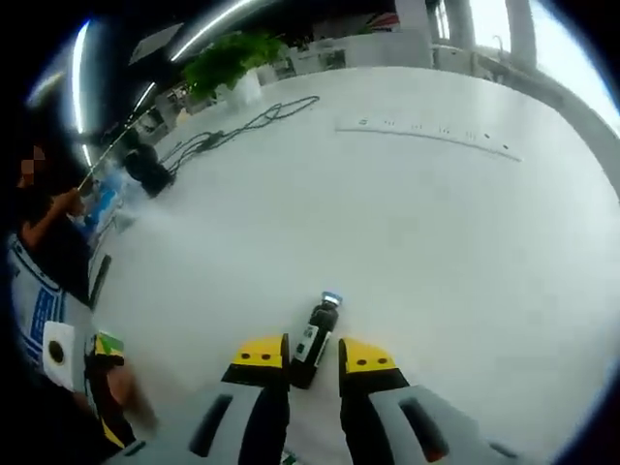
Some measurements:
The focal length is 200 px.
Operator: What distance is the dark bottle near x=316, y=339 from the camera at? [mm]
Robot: 117 millimeters
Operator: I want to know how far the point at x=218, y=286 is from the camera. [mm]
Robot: 178 millimeters
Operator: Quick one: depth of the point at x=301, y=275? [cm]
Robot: 16.3 centimeters
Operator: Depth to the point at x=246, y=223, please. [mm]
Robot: 216 millimeters
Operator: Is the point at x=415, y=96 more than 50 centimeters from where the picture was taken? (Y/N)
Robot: N
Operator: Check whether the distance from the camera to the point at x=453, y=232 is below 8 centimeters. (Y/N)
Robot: N
